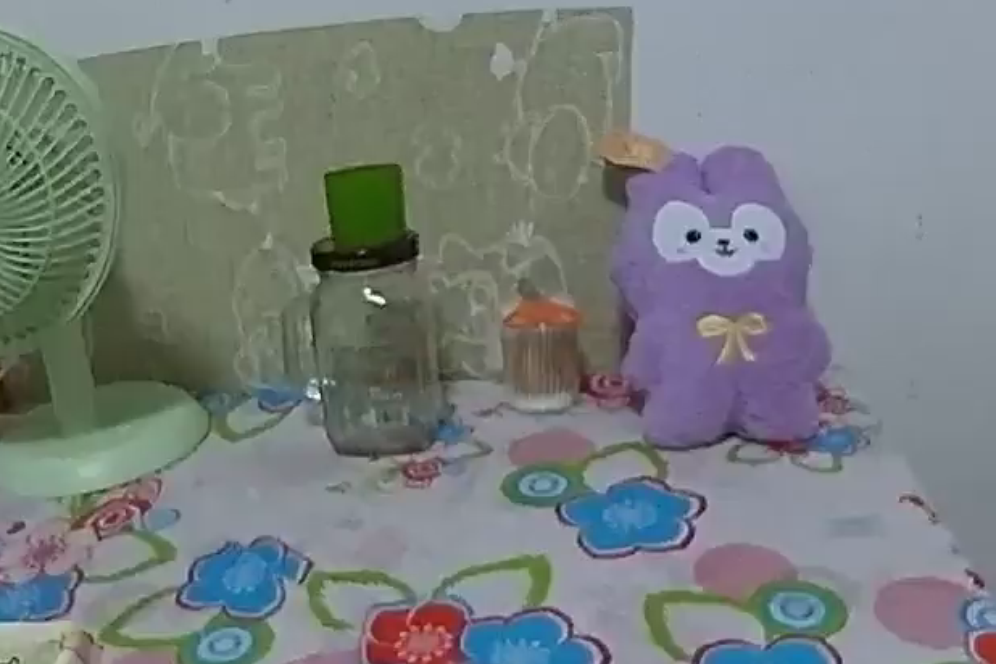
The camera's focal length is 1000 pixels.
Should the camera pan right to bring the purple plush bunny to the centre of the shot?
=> Yes
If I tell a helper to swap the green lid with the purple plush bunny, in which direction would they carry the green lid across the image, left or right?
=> Right
